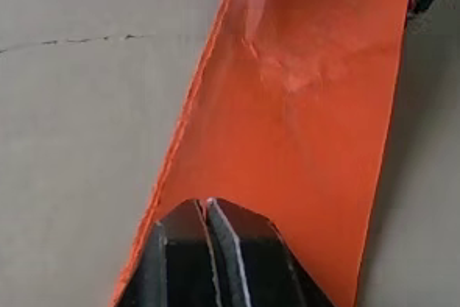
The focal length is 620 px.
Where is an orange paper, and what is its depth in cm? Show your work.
Pixel: (284, 122)
Edges: (181, 114), (382, 151)
Apparent size = √((382 − 181)² + (151 − 114)²) = 204 px
True size ≈ 3.6 cm
Depth = focal length × true size / apparent size = 620 × 3.6 / 204 = 10.9 cm
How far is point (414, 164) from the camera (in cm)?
10.8
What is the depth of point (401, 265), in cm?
9.9
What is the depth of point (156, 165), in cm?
11.0
